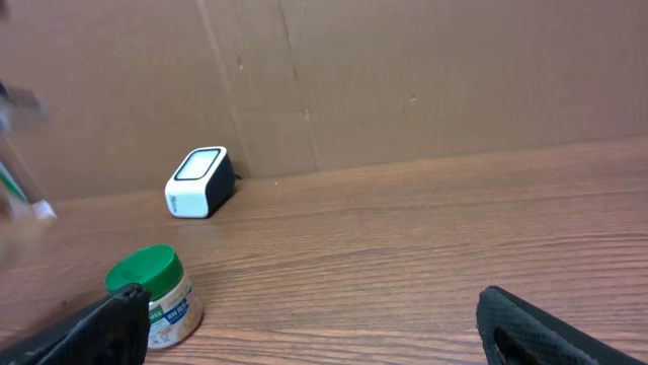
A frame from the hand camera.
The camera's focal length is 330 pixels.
1. If the jar were pushed directly away from the centre of the photo, which way would it move in the image, right or left?
left
2. Does hugging the left side of the frame give more or less clearance from the jar than hugging the right side?
less
